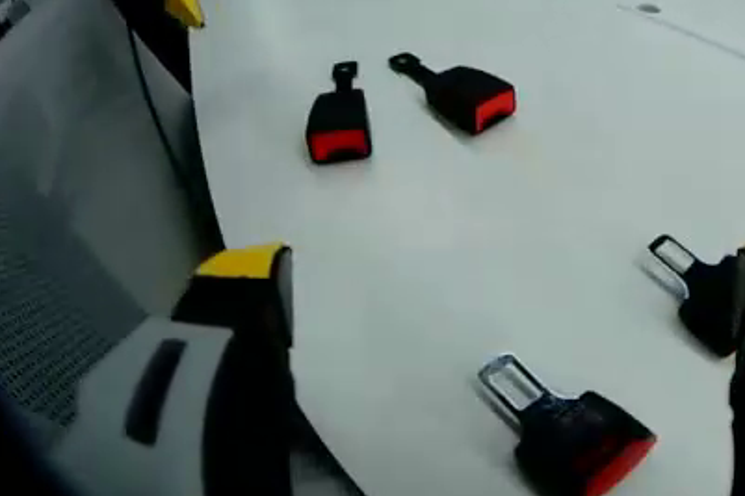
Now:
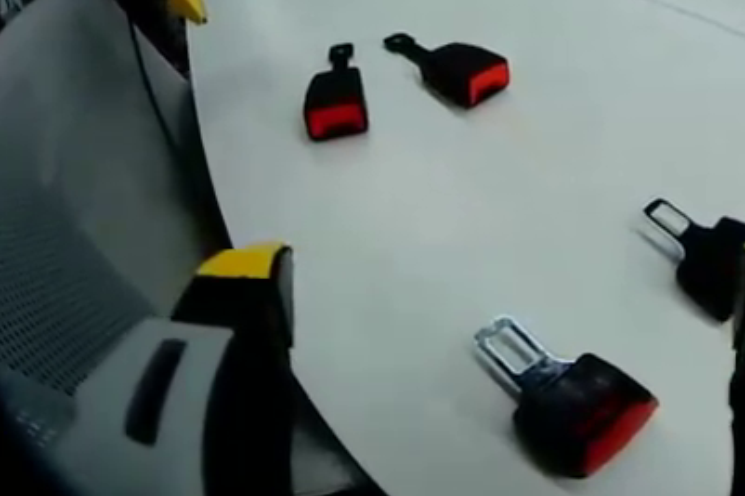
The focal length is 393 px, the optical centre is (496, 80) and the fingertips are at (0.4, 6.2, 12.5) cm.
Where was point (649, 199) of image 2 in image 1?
[654, 235]
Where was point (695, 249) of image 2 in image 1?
[699, 287]
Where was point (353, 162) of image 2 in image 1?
[357, 186]
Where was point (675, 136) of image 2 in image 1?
[680, 167]
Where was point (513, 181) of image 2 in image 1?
[518, 211]
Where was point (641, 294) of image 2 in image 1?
[644, 329]
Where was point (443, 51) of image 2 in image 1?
[448, 74]
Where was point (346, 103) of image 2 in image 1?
[350, 126]
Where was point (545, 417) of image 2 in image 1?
[547, 451]
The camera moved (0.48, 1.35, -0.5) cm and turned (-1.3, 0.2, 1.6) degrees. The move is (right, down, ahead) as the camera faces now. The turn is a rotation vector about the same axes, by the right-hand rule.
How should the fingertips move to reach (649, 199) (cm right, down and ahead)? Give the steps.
Same point in image 1: (654, 235)
Lens distortion: too large to triangulate
Depth by eye ≈ 24.2 cm
Right of the camera ≈ 10.3 cm
Down from the camera ≈ 8.0 cm
Offset = (right, down, depth) - fingertips = (10.3, 8.0, 24.2) - (0.4, 6.2, 12.5) = (9.9, 1.8, 11.7) cm
Between the fingers? no
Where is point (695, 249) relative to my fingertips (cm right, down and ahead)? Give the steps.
Same point in image 1: (699, 287)
Lens distortion: too large to triangulate
Depth by eye ≈ 18.3 cm
Right of the camera ≈ 11.0 cm
Down from the camera ≈ 9.4 cm
Offset = (right, down, depth) - fingertips = (11.0, 9.4, 18.3) - (0.4, 6.2, 12.5) = (10.6, 3.2, 5.8) cm
Between the fingers? no
